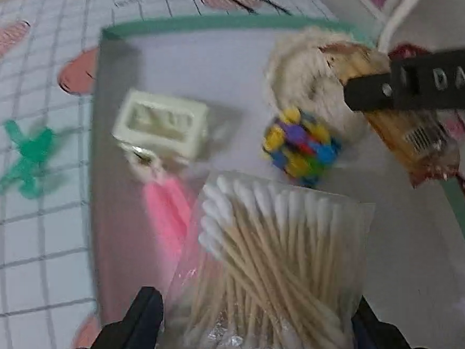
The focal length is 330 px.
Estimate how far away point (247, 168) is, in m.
0.20
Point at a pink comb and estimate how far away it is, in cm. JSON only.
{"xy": [166, 211], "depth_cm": 15.7}
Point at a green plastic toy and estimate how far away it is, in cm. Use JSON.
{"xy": [28, 163], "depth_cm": 17.6}
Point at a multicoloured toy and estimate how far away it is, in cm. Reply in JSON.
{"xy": [301, 150], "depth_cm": 17.6}
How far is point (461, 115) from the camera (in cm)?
29.4
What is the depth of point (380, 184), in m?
0.22
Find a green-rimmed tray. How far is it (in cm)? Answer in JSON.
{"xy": [195, 24], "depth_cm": 23.9}
